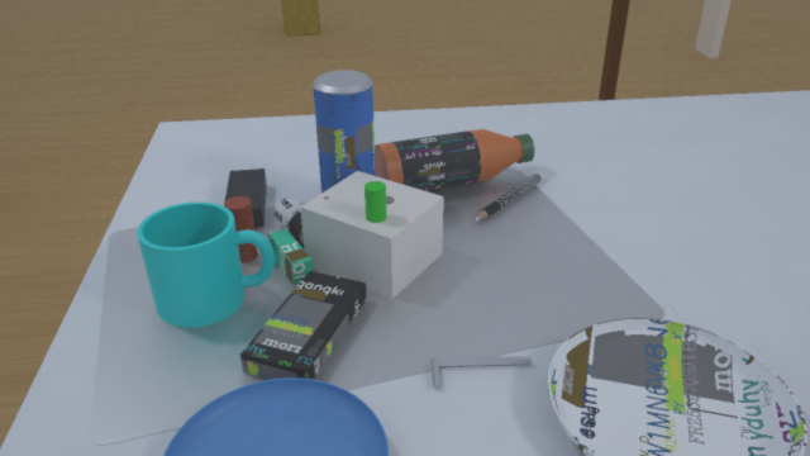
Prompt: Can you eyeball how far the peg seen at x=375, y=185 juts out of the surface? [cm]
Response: 2.9

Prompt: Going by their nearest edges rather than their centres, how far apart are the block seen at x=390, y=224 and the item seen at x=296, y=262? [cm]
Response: 0.5

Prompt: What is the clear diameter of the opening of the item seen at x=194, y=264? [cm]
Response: 6.3

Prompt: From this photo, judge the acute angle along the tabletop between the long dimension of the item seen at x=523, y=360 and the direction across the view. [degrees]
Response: 1

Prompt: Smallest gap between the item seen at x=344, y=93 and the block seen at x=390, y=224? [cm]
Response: 0.6

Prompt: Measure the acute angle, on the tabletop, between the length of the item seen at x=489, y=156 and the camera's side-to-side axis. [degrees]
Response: 19

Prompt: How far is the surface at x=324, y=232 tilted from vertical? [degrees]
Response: 0

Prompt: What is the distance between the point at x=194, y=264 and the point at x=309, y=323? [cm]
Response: 9.4

